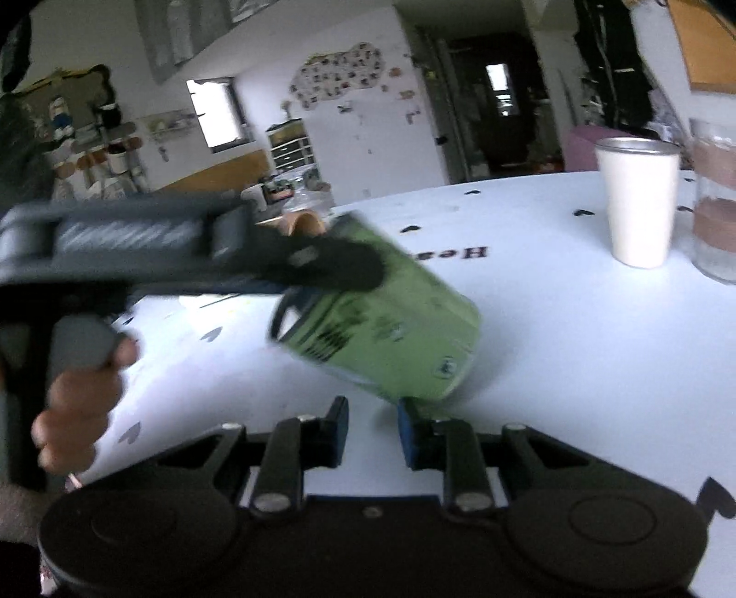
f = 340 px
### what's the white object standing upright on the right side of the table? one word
Cup

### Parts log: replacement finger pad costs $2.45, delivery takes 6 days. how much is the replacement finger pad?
The replacement finger pad costs $2.45.

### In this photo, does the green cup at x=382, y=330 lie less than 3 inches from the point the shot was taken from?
No.

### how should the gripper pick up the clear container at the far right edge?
Close gently around its sides and keep it upright, since it could be breakable.

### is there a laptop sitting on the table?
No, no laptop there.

